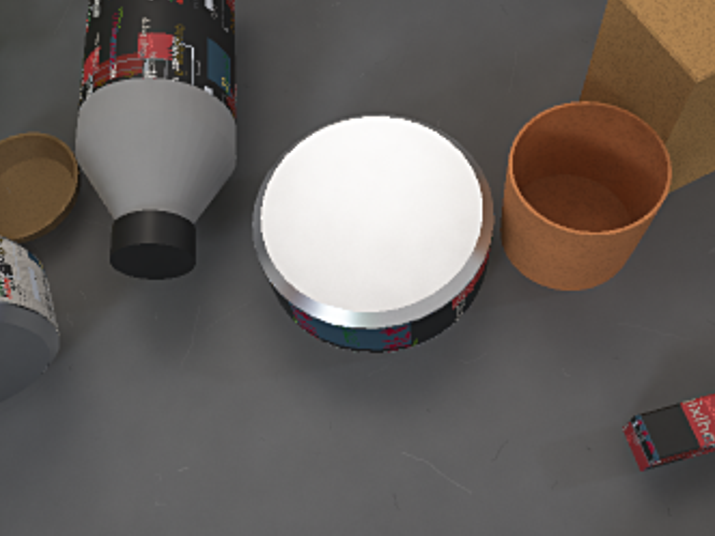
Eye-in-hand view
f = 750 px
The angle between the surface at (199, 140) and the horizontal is 59 deg.
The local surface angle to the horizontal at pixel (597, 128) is 89 deg.
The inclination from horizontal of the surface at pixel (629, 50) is 90 deg.
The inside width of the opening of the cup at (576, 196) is 4.8 centimetres.
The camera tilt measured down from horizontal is 65 deg.
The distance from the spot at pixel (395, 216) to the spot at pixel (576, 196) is 7.8 centimetres.
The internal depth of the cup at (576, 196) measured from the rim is 4.4 centimetres.
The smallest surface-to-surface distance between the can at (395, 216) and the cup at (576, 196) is 0.4 centimetres.
